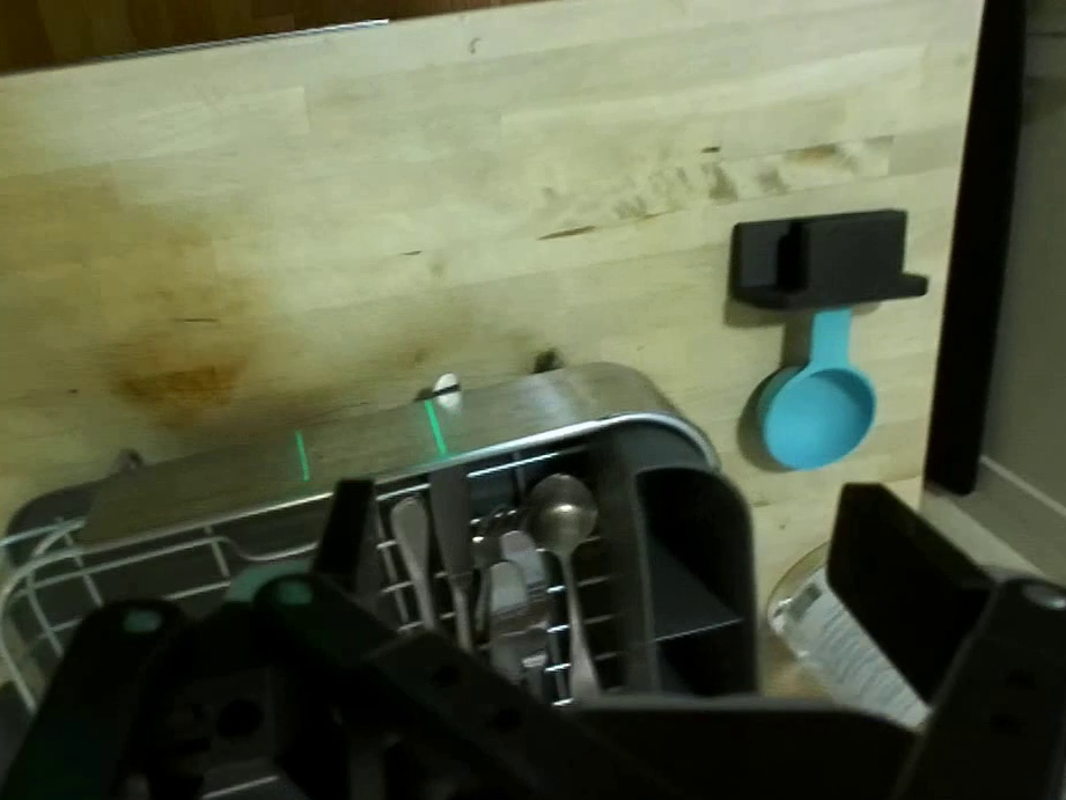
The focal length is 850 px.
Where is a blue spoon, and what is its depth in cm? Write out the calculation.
Position in the image: (817, 401)
Edge pixels: (759, 407), (865, 375)
Apparent size = sqrt((865 - 759)^2 + (407 - 375)^2) = 111 px
Real size: about 6.4 cm
Distance = focal length * real size / apparent size = 850 * 6.4 / 111 = 49.0 cm
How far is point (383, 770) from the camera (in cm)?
9.7
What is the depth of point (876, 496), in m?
0.146
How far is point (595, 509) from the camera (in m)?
0.482
